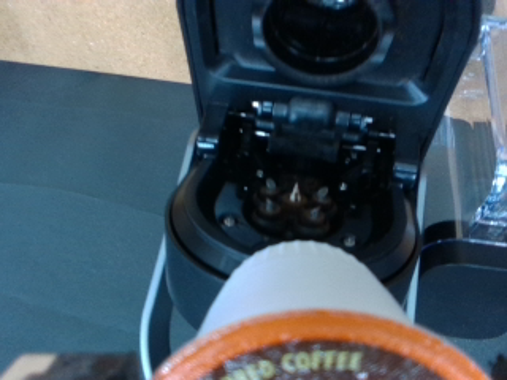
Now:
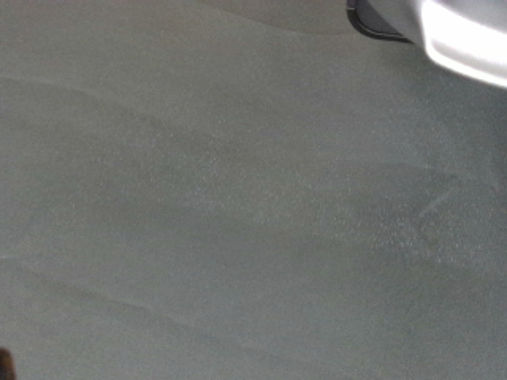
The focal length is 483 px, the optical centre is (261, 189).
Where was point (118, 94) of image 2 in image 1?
[47, 297]
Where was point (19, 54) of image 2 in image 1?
out of view
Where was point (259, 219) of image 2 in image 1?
out of view
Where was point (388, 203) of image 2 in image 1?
out of view
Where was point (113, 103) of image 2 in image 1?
[43, 307]
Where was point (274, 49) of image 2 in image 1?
hidden
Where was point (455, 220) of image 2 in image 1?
out of view
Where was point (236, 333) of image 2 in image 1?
out of view
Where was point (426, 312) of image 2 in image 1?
out of view
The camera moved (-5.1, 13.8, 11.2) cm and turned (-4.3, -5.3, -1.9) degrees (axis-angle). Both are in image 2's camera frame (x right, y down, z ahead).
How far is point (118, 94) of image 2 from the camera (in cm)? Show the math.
Match in image 1: (47, 297)
Lens distortion: small
Corrected for the turn = (47, 297) rotated by (4.3, 5.3, 1.9) degrees = (98, 250)
Parallax in y = 250 - 94 = 156 px
Pixels from centre = 250 - 189 = 61 px
Depth = (focal length · move down - pixels from centre · move ahead) / parallax = (483 · 13.8 - 61 · 11.2) / 156 = (6665.4 - 683.2) / 156 = 5982.2 / 156 = 38.3 cm
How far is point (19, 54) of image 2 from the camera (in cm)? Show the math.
Match in image 1: out of view, so can't triangulate
Estimated depth ≈ 41.5 cm
